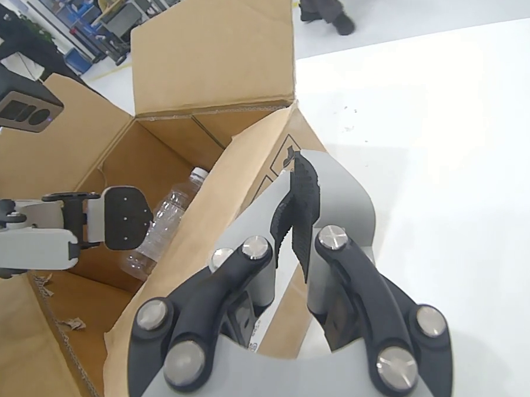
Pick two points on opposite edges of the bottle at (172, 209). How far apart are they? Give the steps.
Actual size ≈ 18.1 cm
Edges: (131, 274), (200, 168)
Size in pixels = √((200 − 131)² + (274 − 168)²) = 126 px
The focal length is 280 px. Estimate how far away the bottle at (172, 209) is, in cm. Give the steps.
Depth = focal length × actual size ÷ size in pixels = 280 × 18.1 ÷ 126 = 40.2 cm
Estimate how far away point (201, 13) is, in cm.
28.6
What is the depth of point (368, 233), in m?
0.094
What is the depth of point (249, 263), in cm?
7.8
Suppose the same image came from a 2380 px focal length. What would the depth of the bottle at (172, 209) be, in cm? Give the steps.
Depth = focal length × actual size ÷ size in pixels = 2380 × 18.1 ÷ 126 = 341.9 cm
